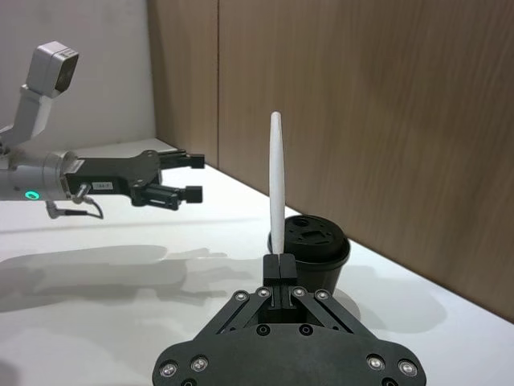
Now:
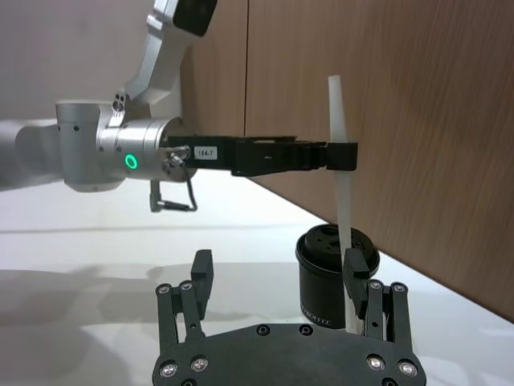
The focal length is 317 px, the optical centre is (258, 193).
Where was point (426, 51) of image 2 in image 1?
[393, 42]
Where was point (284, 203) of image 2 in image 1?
[258, 195]
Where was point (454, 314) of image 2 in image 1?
[423, 299]
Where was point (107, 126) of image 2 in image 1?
moved
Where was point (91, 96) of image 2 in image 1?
hidden
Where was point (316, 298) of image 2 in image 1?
hidden
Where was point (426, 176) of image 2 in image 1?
[394, 165]
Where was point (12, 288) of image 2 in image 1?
out of view
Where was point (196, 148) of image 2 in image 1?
moved
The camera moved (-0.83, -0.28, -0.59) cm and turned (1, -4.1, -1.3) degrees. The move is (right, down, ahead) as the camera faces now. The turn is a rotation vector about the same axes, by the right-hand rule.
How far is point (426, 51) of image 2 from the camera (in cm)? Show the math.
In image 1: (393, 42)
Lens distortion: small
With the camera's turn undone = (393, 42) rotated by (-1, 4.1, 1.3) degrees = (423, 47)
Shift in y = 47 - 51 = -4 px, too small to triangulate
Estimated depth ≈ 39.8 cm
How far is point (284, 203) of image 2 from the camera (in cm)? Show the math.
In image 1: (258, 195)
Lens distortion: small
With the camera's turn undone = (258, 195) rotated by (-1, 4.1, 1.3) degrees = (281, 201)
Shift in x = 281 - 284 = -3 px, too small to triangulate
Estimated depth ≈ 67.3 cm
